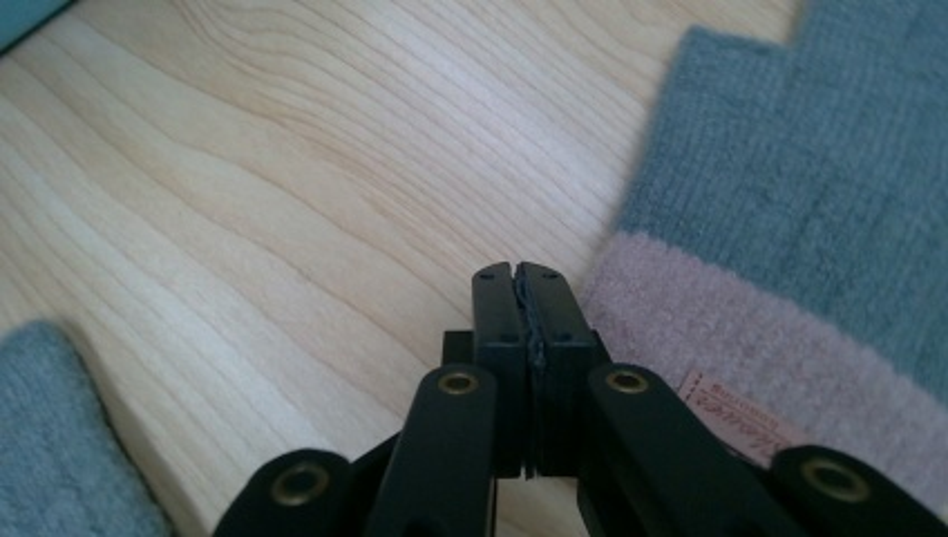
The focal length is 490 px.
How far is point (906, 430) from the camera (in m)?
0.111
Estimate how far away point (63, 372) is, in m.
0.118
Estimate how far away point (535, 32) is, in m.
0.142
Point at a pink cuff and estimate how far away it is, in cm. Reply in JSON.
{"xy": [736, 359], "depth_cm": 11.7}
